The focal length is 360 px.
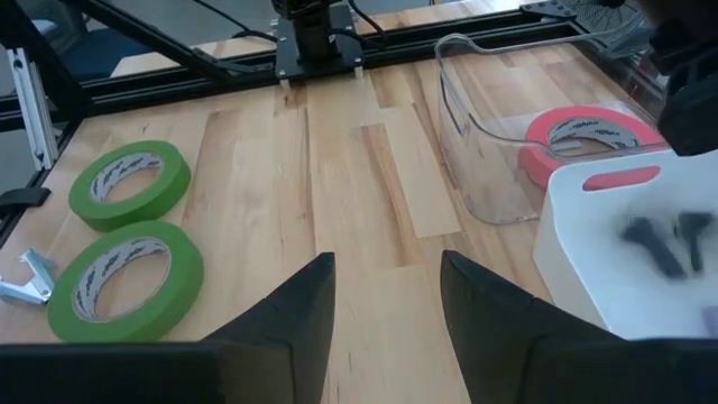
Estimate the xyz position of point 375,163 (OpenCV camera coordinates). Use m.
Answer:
(0.021, -0.045, 0.400)

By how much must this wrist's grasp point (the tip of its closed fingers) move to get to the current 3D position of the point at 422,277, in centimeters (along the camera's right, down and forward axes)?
(4.5, 4.3, 19.5)

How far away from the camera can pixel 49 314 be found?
0.953ft

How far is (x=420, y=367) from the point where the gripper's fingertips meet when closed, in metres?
0.182

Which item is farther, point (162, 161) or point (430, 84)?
point (430, 84)

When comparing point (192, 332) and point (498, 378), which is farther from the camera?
point (192, 332)

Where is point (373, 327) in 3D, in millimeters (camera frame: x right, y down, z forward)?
(13, 95, 281)

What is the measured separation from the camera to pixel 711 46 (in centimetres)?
14.3

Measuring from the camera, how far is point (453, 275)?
0.306 feet

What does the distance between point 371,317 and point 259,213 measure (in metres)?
0.160

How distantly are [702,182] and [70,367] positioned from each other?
1.216 ft

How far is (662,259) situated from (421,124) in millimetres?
263

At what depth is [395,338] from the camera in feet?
0.898

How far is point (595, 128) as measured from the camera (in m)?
0.374

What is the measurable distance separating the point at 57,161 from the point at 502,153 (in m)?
0.549

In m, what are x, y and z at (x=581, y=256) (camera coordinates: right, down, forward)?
(0.185, 0.043, 0.295)

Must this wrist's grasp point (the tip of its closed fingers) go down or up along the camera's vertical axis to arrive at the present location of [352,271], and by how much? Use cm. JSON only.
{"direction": "down", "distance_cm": 3.9}

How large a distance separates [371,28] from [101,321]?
1.780 feet

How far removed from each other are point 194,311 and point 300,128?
24.7 centimetres

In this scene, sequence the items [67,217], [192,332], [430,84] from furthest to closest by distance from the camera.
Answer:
[430,84]
[67,217]
[192,332]

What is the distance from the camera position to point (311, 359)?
0.239 feet

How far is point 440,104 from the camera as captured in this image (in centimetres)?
45.5

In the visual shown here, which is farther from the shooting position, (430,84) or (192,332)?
(430,84)

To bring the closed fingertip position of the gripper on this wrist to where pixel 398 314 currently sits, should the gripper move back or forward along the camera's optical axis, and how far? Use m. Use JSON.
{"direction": "forward", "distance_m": 0.176}

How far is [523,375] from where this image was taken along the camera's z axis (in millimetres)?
64

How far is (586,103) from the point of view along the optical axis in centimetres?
42.9

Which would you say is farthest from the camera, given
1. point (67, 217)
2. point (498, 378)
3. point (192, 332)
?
point (67, 217)
